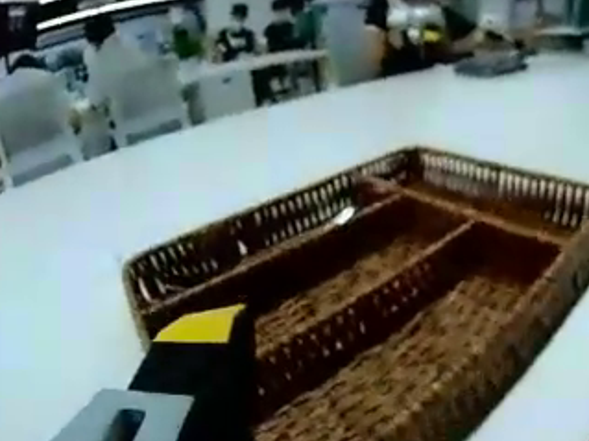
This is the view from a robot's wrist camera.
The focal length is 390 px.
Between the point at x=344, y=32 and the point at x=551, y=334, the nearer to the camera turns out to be the point at x=551, y=334.
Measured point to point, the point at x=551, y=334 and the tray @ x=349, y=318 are 5.1 inches apart.
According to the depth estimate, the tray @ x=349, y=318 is 9.4 inches from the camera.
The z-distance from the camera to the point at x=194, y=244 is 13.3 inches.
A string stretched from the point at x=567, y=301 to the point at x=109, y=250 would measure 18.2 inches.
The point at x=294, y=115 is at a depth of 34.5 inches.
